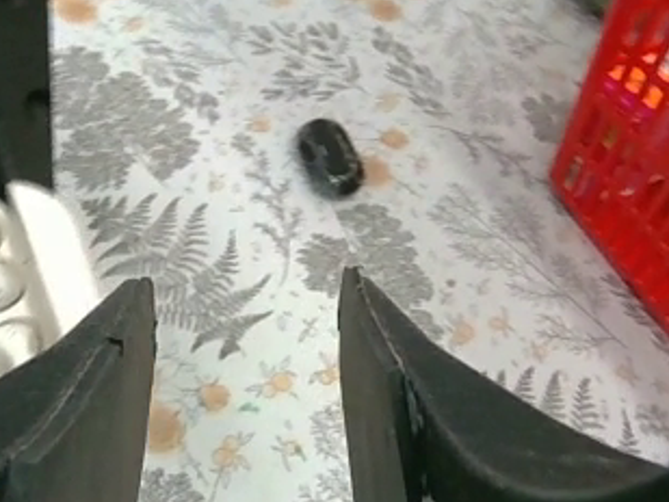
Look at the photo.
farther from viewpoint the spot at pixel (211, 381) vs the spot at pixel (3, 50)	spot at pixel (211, 381)
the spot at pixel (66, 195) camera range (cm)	59.3
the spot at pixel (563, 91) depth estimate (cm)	72.1
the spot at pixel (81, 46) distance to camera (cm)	66.5
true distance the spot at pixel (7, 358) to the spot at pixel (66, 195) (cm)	39.7
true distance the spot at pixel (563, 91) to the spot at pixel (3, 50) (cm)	58.0
